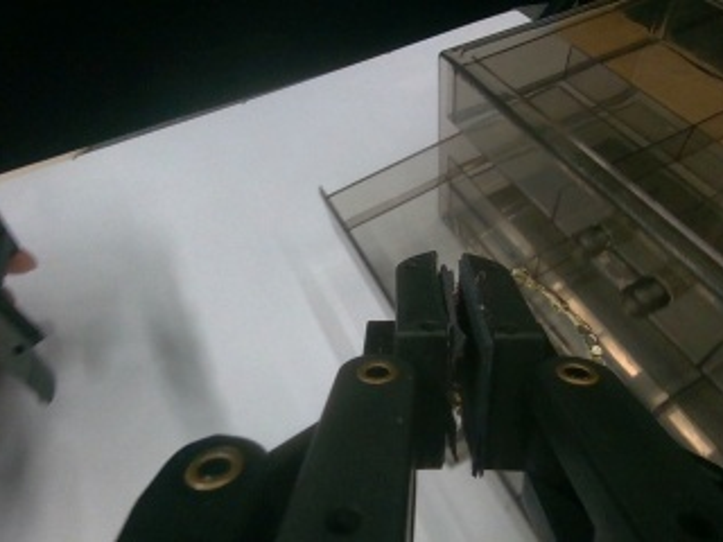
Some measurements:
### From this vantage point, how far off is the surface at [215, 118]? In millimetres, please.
379 millimetres.

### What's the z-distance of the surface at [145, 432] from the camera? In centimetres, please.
23.7 centimetres.

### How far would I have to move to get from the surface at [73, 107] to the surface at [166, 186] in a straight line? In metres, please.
0.147 metres.

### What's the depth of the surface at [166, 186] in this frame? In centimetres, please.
34.0 centimetres.

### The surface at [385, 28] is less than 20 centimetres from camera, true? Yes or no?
No.

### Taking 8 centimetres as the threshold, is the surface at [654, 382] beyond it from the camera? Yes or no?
Yes.

